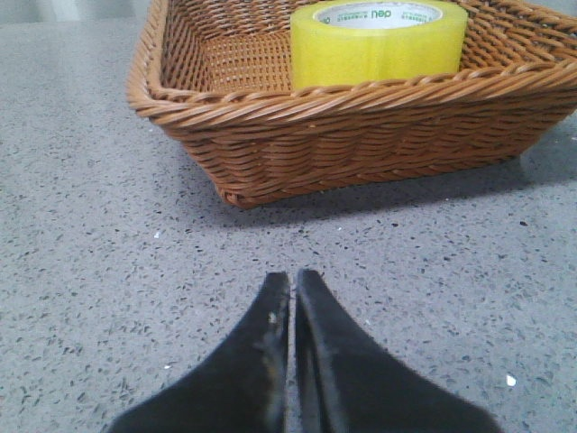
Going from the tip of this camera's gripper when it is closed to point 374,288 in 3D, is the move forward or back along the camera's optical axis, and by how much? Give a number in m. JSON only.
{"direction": "forward", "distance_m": 0.060}

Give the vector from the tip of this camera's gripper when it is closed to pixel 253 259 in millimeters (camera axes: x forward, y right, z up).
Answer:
(76, -15, 7)

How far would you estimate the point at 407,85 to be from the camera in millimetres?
175

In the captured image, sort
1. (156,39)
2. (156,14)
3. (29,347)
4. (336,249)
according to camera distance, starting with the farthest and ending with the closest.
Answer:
(156,14)
(156,39)
(336,249)
(29,347)

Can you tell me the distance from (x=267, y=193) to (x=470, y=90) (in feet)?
0.33

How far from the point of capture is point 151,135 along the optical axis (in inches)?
11.47

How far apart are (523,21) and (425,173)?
0.12 metres

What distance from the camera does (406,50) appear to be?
0.797 ft

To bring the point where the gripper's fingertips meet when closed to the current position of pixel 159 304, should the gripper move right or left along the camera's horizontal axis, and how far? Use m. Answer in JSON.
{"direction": "left", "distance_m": 0.050}

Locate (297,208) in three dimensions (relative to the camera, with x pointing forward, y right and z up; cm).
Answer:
(22.1, 0.4, -0.5)

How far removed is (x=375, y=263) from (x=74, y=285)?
124 millimetres

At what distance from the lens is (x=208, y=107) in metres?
0.16

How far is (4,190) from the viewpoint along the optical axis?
24.3 centimetres

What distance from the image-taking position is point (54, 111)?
1.079ft

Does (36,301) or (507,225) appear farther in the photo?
(507,225)

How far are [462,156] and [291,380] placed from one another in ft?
0.54

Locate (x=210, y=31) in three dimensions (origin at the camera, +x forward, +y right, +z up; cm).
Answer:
(43.0, -7.6, 16.1)

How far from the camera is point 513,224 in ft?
0.68

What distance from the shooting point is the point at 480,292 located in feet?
0.57

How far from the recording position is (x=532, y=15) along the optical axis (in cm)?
26.8

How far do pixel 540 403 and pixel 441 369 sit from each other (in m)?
0.03

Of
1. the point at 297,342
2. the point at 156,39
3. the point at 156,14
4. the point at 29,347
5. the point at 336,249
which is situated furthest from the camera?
the point at 156,14

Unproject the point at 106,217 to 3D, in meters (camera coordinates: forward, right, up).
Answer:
(0.220, -0.090, -0.010)

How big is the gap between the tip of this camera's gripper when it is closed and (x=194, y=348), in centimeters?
5.5

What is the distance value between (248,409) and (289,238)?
0.485 feet

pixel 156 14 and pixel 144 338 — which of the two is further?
pixel 156 14

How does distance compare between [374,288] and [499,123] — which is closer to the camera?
[374,288]
